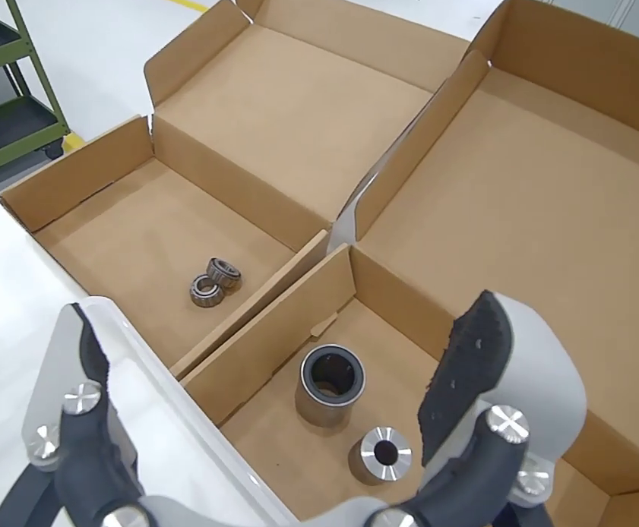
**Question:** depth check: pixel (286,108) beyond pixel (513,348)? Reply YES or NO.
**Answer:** YES

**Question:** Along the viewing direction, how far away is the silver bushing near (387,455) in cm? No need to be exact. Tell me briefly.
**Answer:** Around 27 centimeters.

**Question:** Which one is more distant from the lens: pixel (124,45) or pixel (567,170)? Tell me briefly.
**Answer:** The farther one is pixel (124,45).

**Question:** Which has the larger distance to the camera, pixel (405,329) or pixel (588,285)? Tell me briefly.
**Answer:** I'd go with pixel (405,329).

